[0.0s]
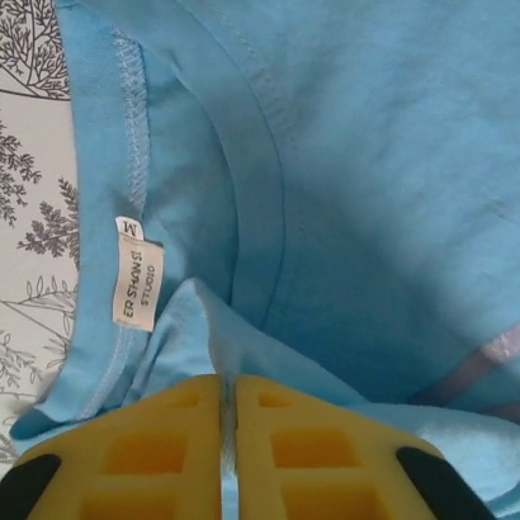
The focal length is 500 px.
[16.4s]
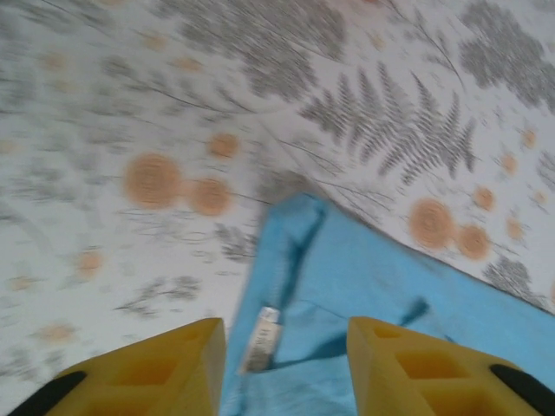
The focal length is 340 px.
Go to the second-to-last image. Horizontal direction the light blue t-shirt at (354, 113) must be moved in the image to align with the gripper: left.
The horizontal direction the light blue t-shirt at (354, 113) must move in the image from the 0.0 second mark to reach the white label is left.
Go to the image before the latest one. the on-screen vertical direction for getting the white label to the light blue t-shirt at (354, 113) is up
